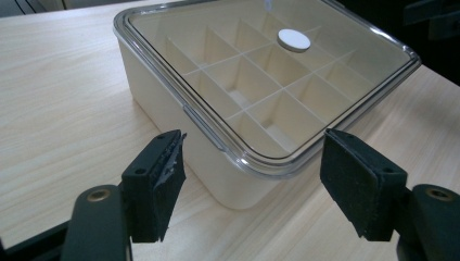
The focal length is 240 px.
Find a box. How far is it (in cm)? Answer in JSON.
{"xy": [244, 179], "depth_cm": 15.3}
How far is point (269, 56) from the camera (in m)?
0.30
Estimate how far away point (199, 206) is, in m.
0.20
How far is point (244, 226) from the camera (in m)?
0.20
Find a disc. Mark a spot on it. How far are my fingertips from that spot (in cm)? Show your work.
Where the fingertips would meet: at (250, 146), depth ≈ 11.4 cm
Disc: at (293, 39), depth ≈ 24.1 cm
Ahead = object depth - fingertip depth = 24.1 - 11.4 = 12.7 cm
Right of the fingertips ≈ 5.5 cm
Down from the fingertips ≈ -10.1 cm
Distance = √(ahead² + right² + down²) = √(12.7² + 5.5² + (-10.1)²) = 17.1 cm
